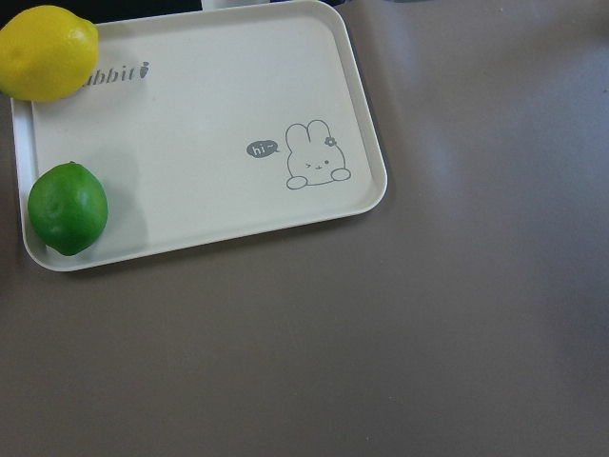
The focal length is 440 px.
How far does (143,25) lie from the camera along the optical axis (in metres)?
0.414

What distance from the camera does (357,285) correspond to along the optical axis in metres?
0.383

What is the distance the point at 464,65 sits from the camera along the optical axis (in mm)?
446

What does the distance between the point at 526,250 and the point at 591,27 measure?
0.885ft

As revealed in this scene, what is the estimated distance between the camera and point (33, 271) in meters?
0.357

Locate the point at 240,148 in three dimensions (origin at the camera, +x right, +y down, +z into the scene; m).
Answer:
(-0.058, -0.075, 0.400)

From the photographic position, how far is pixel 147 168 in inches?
15.20

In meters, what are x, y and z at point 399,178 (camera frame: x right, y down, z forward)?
(0.087, -0.049, 0.410)

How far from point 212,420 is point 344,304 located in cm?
14.0

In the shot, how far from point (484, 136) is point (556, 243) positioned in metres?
0.120

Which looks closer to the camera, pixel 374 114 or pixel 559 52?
pixel 374 114

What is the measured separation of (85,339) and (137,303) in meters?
0.047

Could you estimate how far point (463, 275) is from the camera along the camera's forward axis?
0.395 m

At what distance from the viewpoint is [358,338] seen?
37.2 cm

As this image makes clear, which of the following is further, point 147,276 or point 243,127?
point 243,127

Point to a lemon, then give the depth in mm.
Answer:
[47,52], 346 mm

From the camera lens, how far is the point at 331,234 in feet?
1.282

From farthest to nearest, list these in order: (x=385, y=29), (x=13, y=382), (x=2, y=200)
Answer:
(x=385, y=29)
(x=2, y=200)
(x=13, y=382)
